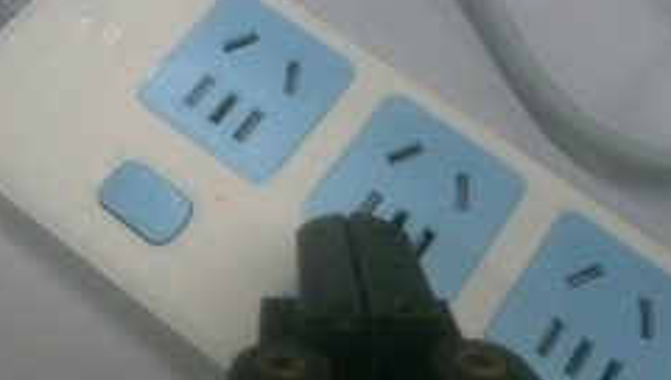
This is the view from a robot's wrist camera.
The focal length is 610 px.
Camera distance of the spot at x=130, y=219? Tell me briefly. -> Roughly 4.6 in from the viewpoint.
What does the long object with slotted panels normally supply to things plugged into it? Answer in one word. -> Electricity
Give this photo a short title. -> Gripper above a power strip
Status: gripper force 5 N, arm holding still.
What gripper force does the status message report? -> 5 N
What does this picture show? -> A dark gripper is held over a white power strip with blue socket panels and a blue button, with a pale cable lying nearby.
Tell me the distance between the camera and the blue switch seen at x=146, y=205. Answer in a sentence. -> It's roughly 4.6 in from the lens.
